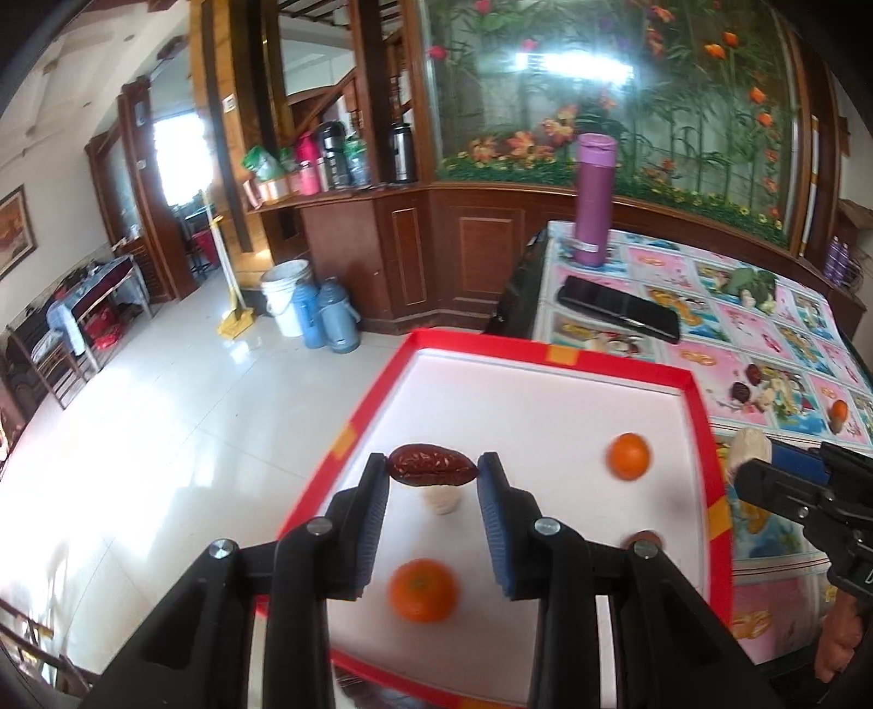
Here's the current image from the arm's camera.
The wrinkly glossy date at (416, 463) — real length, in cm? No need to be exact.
3 cm
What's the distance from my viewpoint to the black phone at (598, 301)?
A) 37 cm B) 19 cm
A
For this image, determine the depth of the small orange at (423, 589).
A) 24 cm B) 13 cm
B
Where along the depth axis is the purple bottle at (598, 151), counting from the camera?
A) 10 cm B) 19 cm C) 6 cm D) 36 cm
D
